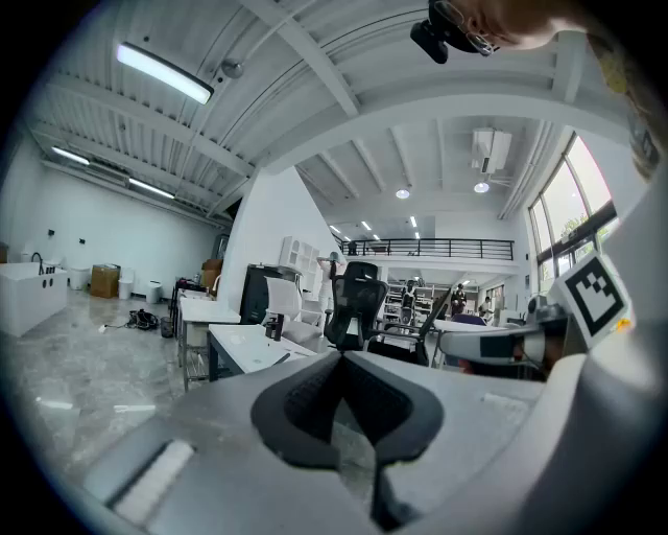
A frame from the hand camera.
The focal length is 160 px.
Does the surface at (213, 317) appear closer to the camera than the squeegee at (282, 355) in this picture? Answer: no
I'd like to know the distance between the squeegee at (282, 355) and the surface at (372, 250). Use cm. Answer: 643 centimetres
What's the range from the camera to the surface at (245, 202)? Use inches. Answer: 72 inches
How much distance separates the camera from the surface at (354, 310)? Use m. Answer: 1.42 metres
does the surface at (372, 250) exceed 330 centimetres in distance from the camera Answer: yes
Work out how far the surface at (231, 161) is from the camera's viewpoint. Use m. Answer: 1.82 metres
